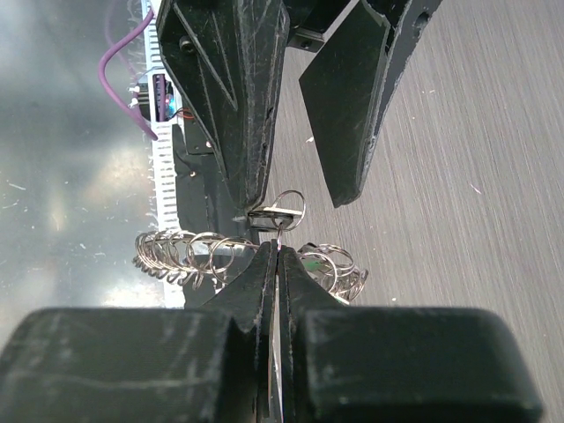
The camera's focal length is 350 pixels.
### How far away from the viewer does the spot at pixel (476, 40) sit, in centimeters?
64.4 centimeters

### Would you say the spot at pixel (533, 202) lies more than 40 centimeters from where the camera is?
yes

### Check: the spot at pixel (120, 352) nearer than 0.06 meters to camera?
yes

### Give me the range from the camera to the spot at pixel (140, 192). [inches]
19.2 inches

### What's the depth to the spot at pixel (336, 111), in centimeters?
15.8 centimeters

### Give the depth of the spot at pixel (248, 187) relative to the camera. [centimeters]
13.2 centimeters

